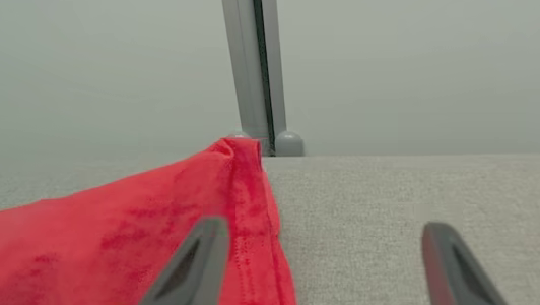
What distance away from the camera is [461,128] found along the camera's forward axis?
0.65 metres

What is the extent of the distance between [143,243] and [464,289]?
0.16 metres

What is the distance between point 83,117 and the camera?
743 millimetres

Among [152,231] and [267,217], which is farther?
[267,217]

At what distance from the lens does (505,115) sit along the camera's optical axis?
630 mm

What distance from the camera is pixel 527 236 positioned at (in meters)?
0.28

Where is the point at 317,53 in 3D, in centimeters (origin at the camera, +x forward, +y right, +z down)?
(64.2, 6.0, -12.4)

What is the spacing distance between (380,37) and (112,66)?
1.149 ft

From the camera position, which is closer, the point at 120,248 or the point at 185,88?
the point at 120,248

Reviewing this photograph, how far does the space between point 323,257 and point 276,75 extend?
16.38 inches

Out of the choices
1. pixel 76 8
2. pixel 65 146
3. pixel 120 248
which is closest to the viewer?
pixel 120 248

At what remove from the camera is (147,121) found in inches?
28.68

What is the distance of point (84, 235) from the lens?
20.5 centimetres

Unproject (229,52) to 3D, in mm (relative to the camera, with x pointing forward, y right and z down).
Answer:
(660, -49, -126)

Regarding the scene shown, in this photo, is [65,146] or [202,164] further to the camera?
[65,146]

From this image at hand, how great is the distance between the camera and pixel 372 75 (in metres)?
0.64

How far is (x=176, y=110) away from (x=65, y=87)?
0.500 ft

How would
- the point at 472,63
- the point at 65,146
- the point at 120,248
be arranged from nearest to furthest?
the point at 120,248
the point at 472,63
the point at 65,146

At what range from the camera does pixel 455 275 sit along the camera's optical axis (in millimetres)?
86

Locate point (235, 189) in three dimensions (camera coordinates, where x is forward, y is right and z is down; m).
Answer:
(0.248, -0.017, 0.018)

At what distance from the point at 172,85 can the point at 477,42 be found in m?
0.40

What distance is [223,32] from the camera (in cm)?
64.9

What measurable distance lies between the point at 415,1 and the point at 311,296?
1.454 ft
